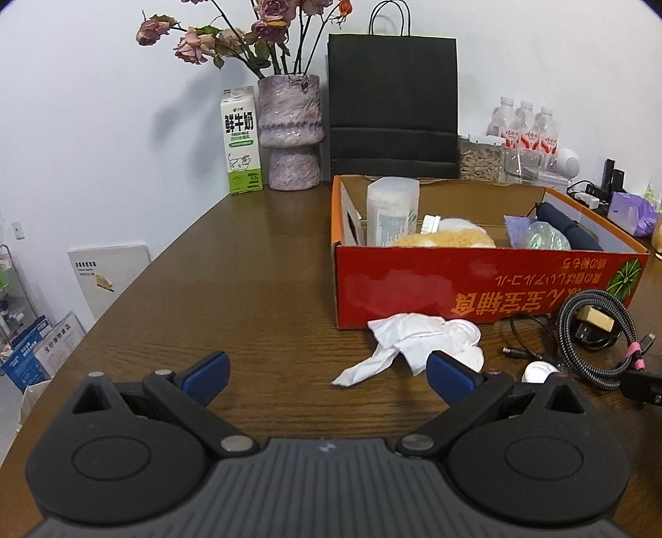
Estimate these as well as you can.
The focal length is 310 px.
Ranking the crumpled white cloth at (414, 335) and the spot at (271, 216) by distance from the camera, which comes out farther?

spot at (271, 216)

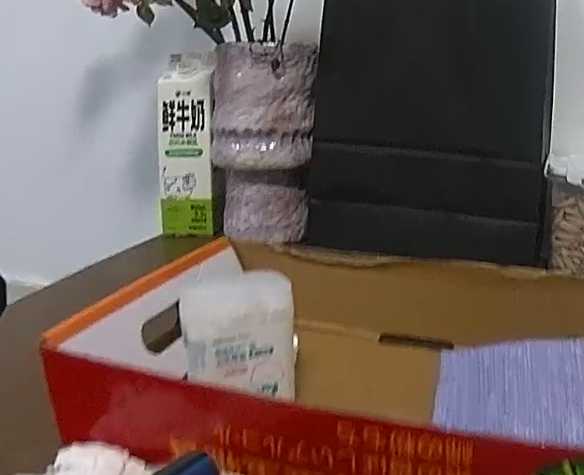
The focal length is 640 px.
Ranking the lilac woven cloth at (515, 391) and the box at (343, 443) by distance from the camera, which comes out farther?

lilac woven cloth

